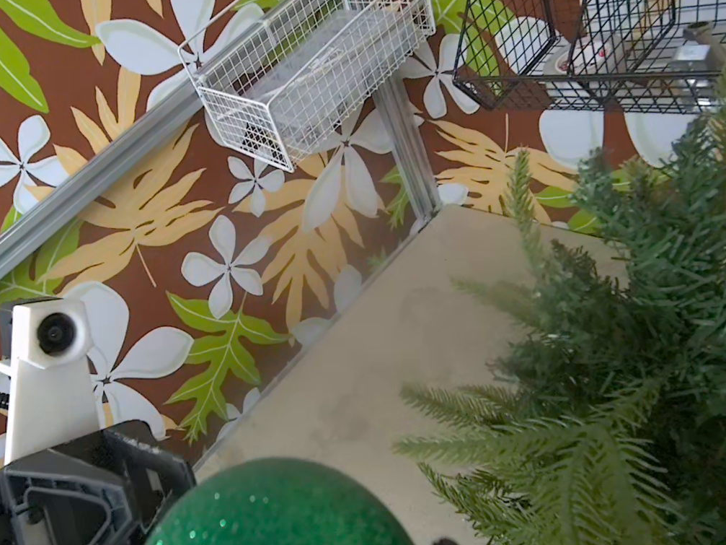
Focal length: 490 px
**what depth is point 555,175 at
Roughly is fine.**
~29 in

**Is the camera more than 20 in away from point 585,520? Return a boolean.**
False

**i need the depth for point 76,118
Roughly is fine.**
~20 in

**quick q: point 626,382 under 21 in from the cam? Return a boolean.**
True

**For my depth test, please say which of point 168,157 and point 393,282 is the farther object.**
Point 393,282

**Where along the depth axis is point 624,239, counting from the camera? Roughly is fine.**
~9 in

